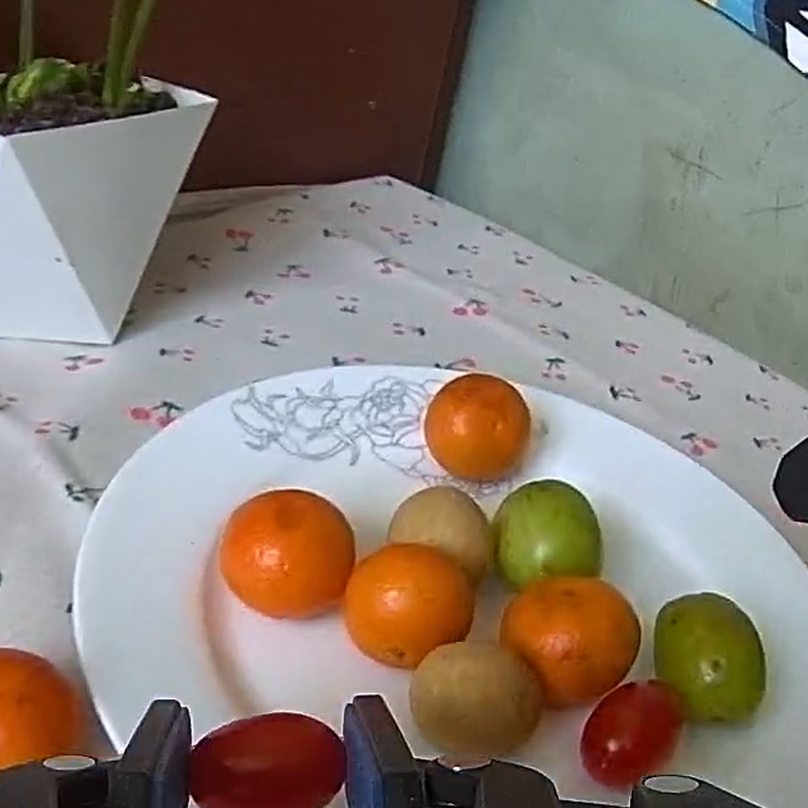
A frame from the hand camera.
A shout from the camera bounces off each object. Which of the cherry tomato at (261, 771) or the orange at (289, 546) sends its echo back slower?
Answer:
the orange
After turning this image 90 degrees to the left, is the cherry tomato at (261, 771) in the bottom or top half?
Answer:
bottom
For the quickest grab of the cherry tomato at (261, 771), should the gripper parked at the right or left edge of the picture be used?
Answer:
left
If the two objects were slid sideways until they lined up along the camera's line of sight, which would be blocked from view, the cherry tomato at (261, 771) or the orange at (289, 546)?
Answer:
the orange
